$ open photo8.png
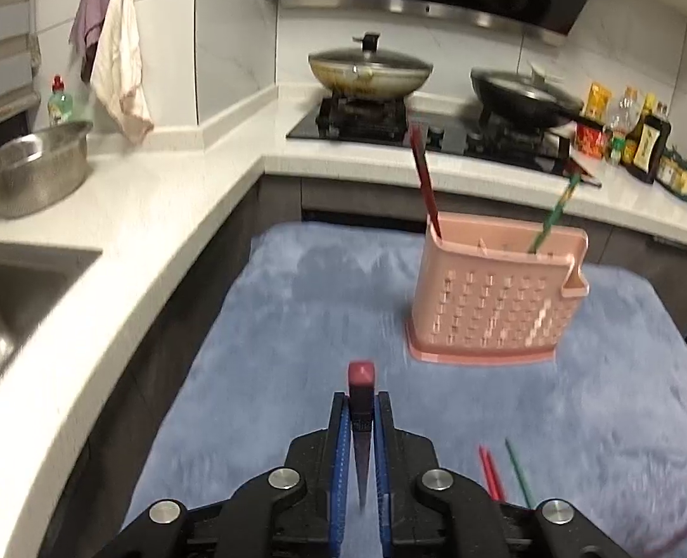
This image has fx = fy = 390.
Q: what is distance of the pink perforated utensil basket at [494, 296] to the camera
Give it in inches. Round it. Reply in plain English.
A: Roughly 14 inches.
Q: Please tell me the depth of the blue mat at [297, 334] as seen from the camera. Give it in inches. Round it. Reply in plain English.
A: It's about 17 inches away.
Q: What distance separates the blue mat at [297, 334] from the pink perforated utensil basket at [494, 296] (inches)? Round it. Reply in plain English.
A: It's about 9 inches.
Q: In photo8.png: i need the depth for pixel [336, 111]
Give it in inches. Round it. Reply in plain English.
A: About 37 inches from the camera.
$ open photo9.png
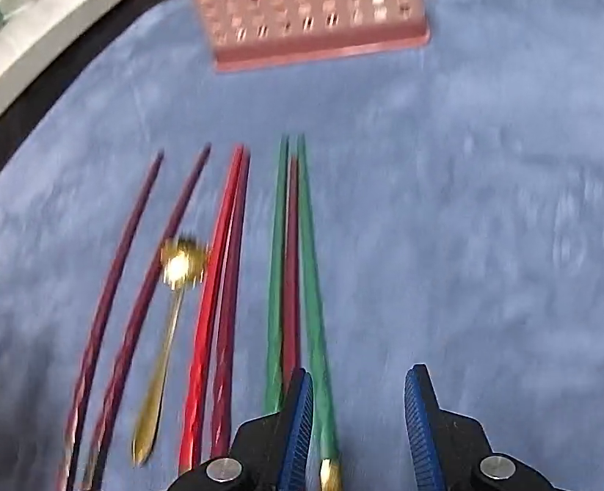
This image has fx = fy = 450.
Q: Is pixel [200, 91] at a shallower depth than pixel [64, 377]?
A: no
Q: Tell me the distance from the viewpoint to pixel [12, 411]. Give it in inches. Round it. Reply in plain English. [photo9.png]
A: Roughly 9 inches.
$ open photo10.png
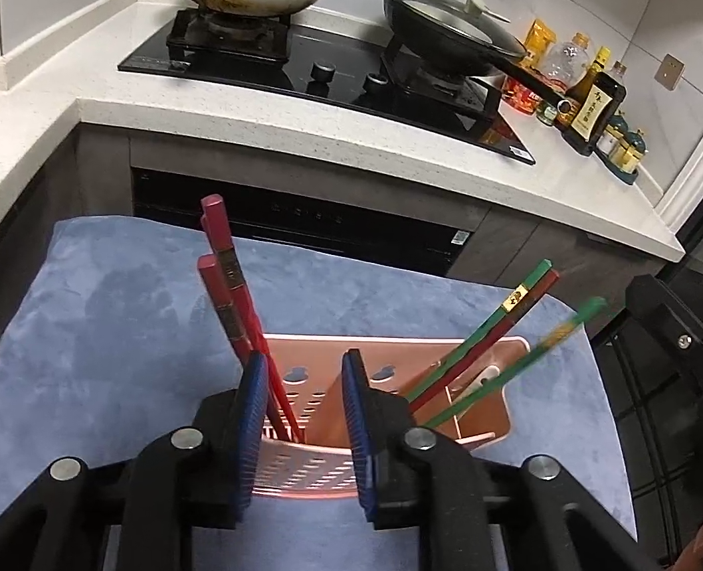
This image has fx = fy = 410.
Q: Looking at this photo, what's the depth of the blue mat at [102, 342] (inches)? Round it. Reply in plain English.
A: I'd estimate 12 inches.
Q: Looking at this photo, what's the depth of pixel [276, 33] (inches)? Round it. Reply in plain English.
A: I'd say 27 inches.
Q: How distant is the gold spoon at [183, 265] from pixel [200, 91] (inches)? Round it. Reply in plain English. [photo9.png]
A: It's about 8 inches.
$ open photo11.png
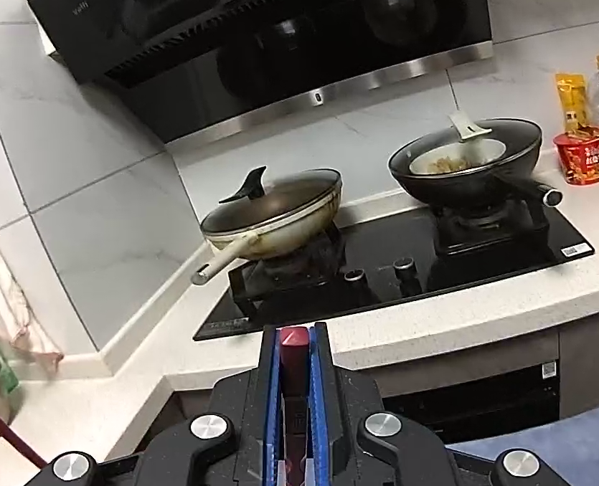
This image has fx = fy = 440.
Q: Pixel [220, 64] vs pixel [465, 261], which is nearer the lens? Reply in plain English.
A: It looks like pixel [465, 261] is nearer.
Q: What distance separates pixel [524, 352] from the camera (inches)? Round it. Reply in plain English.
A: The camera is 24 inches from pixel [524, 352].
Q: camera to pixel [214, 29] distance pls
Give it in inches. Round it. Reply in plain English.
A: Looks like 34 inches.
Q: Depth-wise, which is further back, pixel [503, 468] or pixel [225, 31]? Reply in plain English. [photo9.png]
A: Pixel [225, 31], I'd say.
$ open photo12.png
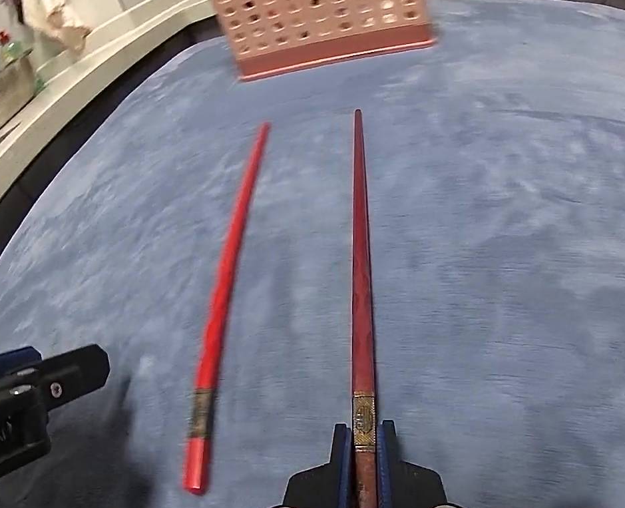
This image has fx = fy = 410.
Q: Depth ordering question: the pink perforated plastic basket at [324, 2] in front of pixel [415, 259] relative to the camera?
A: no
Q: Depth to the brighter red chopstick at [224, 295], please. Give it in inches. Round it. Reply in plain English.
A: Roughly 7 inches from the viewpoint.
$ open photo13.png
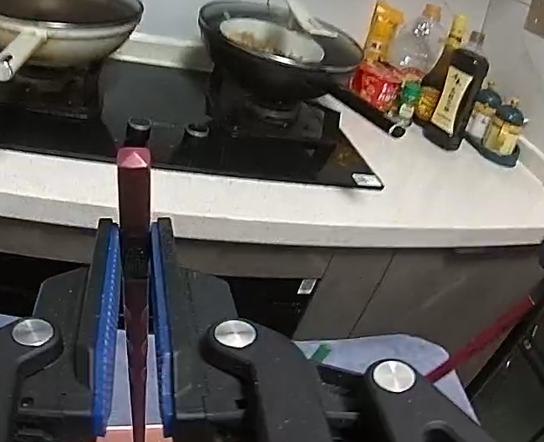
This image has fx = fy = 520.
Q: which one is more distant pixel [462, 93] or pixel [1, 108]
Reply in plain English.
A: The more distant is pixel [462, 93].
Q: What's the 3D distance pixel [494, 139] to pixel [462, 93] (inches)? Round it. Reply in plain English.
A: The distance is about 7 inches.
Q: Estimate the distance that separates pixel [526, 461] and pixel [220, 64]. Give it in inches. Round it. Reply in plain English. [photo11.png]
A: Looks like 40 inches.
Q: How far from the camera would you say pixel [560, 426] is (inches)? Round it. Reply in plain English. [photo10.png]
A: 16 inches from the camera.
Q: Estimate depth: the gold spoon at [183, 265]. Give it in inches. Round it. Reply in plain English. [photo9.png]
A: Somewhere near 9 inches.
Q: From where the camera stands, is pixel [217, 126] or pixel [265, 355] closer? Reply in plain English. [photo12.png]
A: Pixel [265, 355] sits closer.
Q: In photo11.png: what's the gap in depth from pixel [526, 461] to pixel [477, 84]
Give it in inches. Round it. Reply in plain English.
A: by 37 inches
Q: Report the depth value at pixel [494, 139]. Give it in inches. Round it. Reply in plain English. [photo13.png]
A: Roughly 46 inches from the viewpoint.
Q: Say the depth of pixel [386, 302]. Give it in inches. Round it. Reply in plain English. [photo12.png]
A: 6 inches.
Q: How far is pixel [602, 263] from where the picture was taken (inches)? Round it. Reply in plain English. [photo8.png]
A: It's about 32 inches away.
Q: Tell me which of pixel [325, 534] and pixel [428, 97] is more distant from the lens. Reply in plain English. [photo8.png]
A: Pixel [428, 97] is further away.
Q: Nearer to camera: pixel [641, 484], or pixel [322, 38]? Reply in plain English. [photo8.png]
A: Pixel [641, 484], I think.
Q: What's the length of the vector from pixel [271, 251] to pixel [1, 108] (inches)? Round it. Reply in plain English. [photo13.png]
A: Roughly 19 inches in a straight line.
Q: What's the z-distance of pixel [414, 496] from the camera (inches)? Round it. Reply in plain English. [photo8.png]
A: Roughly 3 inches.
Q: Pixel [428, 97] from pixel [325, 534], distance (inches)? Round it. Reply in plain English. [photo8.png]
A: Approximately 51 inches.
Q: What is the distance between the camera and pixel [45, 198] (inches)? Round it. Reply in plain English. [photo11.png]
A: Depth: 30 inches.
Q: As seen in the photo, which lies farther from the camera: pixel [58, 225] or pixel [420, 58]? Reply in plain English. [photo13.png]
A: Farther: pixel [420, 58]
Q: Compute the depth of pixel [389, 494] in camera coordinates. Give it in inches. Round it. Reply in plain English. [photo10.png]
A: I'd say 3 inches.
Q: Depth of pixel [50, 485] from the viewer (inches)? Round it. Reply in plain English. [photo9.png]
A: The camera is 7 inches from pixel [50, 485].
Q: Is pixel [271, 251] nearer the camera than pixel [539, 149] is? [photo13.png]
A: yes
